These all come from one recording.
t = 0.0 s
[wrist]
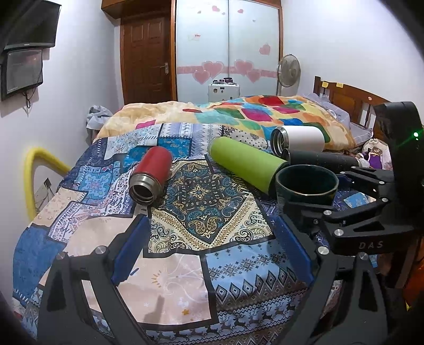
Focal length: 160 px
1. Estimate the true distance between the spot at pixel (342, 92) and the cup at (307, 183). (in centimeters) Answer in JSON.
{"result_cm": 155.3}
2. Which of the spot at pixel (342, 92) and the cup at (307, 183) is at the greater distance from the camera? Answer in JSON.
{"result": "spot at pixel (342, 92)"}
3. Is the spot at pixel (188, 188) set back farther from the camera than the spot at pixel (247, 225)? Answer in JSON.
{"result": true}
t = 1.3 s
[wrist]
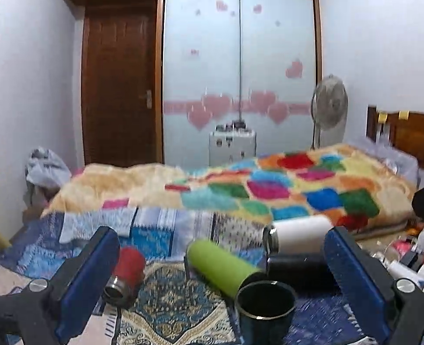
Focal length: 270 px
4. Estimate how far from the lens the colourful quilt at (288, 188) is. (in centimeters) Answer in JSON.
{"result_cm": 104.9}
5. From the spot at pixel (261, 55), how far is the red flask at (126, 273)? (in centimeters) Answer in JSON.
{"result_cm": 228.9}
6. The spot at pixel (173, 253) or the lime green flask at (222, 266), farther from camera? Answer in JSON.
{"result": "spot at pixel (173, 253)"}
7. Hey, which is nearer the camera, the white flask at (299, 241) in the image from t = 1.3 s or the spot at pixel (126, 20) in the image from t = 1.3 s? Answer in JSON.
{"result": "white flask at (299, 241) in the image from t = 1.3 s"}
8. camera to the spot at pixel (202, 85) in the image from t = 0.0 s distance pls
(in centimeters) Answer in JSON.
{"result_cm": 193.9}
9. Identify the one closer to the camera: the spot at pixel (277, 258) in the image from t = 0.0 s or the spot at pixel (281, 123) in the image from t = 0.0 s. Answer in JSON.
{"result": "spot at pixel (277, 258) in the image from t = 0.0 s"}
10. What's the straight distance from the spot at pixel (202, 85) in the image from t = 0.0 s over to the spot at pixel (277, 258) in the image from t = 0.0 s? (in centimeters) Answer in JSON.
{"result_cm": 216.6}
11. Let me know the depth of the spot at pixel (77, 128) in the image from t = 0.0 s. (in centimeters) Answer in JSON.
{"result_cm": 113.7}
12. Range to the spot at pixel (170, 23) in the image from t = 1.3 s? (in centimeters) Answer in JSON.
{"result_cm": 208.6}
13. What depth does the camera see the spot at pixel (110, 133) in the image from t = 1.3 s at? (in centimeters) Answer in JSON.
{"result_cm": 283.4}
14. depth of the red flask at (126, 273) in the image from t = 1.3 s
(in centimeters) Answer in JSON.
{"result_cm": 40.7}
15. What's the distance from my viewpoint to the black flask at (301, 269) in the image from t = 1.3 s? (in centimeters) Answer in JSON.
{"result_cm": 40.5}
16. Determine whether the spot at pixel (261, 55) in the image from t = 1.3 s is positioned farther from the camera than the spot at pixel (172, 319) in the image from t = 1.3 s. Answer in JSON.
{"result": true}
